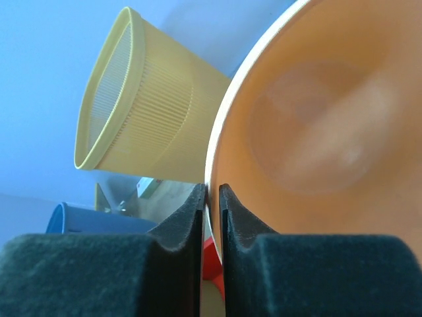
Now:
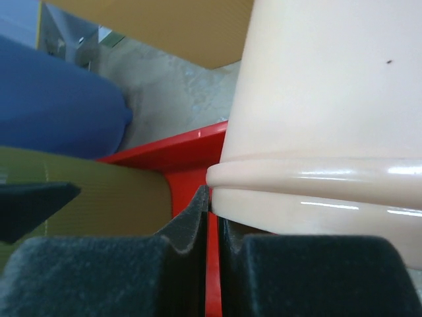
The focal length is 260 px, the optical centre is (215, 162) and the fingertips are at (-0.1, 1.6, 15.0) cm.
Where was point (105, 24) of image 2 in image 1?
[149, 175]
